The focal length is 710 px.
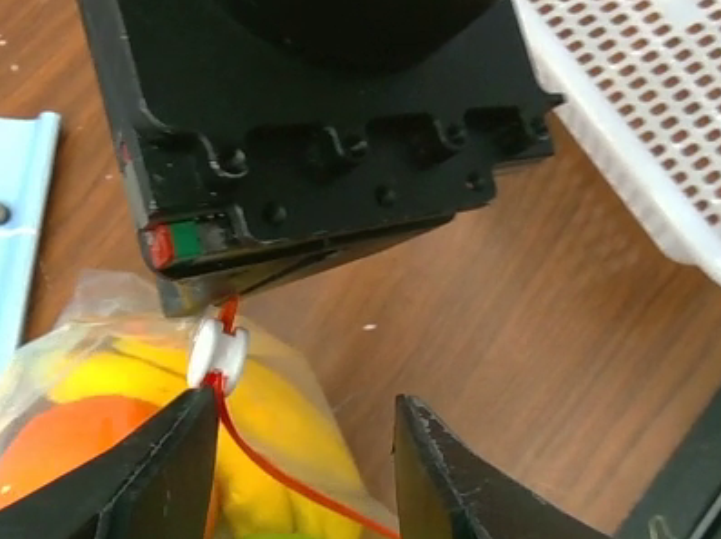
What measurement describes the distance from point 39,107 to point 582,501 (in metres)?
0.38

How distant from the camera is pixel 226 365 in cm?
15.4

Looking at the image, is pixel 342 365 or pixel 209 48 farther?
pixel 342 365

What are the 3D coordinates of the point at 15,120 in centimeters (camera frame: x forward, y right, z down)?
(41.6, -20.5, -8.8)

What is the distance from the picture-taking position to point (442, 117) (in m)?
0.12

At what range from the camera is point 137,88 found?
3.57 inches

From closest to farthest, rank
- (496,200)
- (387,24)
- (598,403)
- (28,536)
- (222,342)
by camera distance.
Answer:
(28,536) < (387,24) < (222,342) < (598,403) < (496,200)

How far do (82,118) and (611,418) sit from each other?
1.122ft

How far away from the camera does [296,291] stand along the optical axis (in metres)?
0.39

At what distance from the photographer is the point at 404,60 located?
0.11m

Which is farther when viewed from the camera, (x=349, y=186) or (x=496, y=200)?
(x=496, y=200)

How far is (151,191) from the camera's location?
0.09 metres

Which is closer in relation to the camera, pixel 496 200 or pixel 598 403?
pixel 598 403

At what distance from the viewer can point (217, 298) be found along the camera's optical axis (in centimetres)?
15.2

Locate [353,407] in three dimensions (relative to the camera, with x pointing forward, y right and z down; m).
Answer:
(0.371, -0.004, 0.073)

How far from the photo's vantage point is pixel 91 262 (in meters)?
0.40

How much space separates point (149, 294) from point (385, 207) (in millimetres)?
302

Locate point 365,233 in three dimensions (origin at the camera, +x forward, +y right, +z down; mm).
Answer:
(122, 1, -6)

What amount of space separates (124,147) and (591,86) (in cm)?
24.0

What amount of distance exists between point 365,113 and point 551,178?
30.9 cm

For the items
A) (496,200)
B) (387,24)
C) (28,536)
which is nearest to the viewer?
(28,536)

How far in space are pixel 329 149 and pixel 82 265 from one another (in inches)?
12.93

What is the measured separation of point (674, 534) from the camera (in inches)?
14.00
